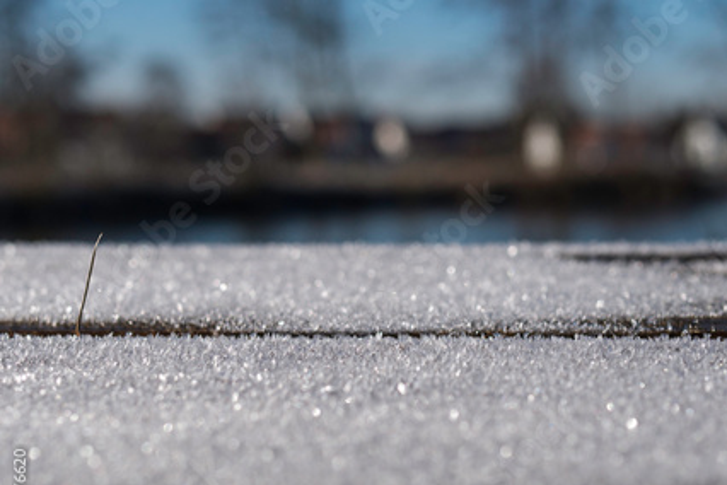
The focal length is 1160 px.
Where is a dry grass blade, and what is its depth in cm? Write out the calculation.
Pixel: (87, 286)
Opposite edges: (75, 335), (101, 234)
Apparent size = sqrt((101 - 75)^2 + (335 - 234)^2) = 104 px
Real size: about 3.2 cm
Distance = focal length * real size / apparent size = 1160 * 3.2 / 104 = 35.7 cm
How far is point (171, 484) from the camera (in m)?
0.335
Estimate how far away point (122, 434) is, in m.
0.339
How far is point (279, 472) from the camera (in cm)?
33.6
